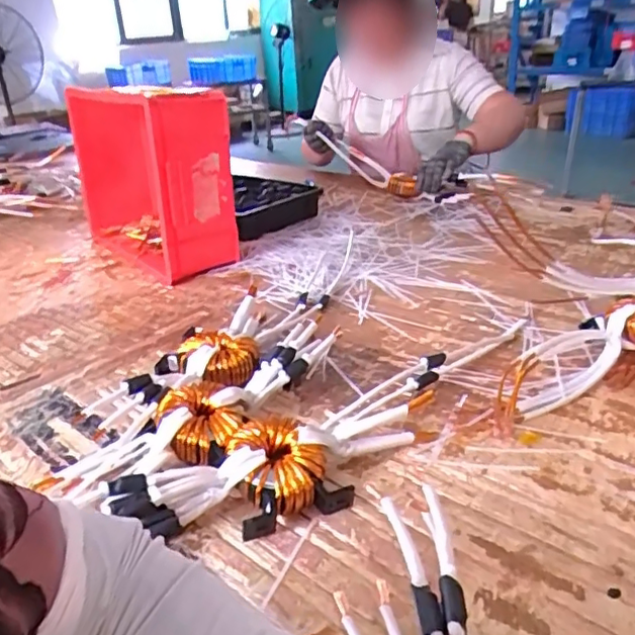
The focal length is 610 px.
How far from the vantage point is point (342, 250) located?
105.5 centimetres

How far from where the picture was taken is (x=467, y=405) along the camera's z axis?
65.3 cm

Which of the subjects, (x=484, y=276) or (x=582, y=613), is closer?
(x=582, y=613)

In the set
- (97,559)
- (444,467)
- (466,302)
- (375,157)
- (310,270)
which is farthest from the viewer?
(375,157)

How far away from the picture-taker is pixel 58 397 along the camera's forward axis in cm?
71.3

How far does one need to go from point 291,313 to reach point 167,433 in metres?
0.326

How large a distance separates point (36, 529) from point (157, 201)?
1.071 m

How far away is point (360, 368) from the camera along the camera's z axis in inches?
29.13

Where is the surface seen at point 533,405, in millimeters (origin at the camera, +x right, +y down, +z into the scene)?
(230, 94, 648)

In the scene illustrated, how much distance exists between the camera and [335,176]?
166.1 cm

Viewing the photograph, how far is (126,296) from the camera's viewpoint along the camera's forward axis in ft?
3.187

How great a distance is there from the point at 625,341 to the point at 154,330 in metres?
0.610

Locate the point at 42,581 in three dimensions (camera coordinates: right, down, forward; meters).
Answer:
(-0.127, 0.122, 0.281)

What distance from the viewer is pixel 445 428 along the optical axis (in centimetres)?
62.1

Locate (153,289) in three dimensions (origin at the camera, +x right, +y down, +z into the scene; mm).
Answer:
(-271, -46, 1000)

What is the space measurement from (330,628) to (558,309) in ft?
1.850

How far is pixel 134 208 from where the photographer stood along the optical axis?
1.284 m

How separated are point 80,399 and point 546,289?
0.638 m

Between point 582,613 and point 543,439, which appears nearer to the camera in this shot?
point 582,613

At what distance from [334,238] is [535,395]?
0.558 meters

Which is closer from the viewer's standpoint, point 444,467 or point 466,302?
point 444,467

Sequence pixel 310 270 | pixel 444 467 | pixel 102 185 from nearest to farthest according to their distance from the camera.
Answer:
pixel 444 467
pixel 310 270
pixel 102 185

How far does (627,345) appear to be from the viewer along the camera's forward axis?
0.710 meters
